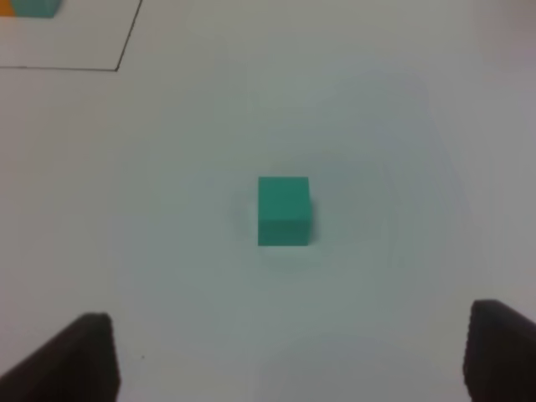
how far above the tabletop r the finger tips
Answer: 231 millimetres.
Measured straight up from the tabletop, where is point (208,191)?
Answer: 0 millimetres.
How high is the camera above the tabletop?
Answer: 345 millimetres.
